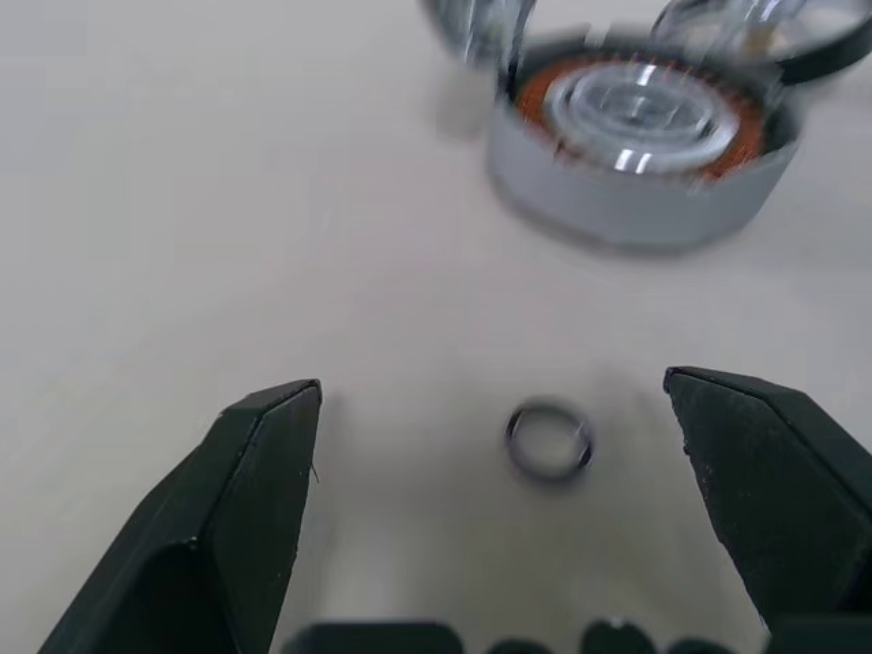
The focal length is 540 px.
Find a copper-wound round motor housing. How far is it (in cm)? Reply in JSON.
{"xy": [631, 142], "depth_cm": 15.6}
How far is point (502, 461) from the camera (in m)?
0.117
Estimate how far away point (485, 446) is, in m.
0.119
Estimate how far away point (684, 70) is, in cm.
18.7
